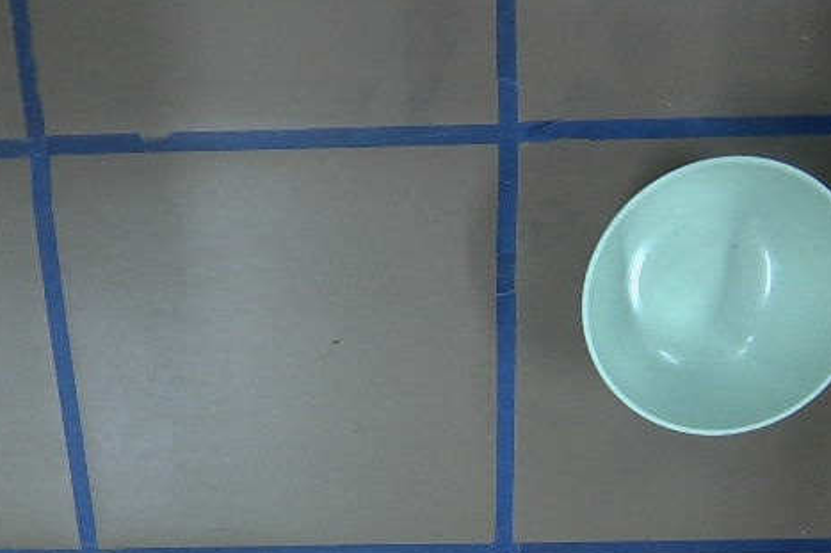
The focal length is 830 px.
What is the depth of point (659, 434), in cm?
46.9
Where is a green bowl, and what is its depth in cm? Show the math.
Location: (725, 301)
Edges: (725, 157), (725, 434)
Apparent size = 434 - 157 = 277 px
Physical size ~ 13.5 cm
Distance from the camera = focal length * physical size / apparent size = 830 * 13.5 / 277 = 40.5 cm
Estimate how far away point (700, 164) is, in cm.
38.0
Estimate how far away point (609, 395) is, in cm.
46.4
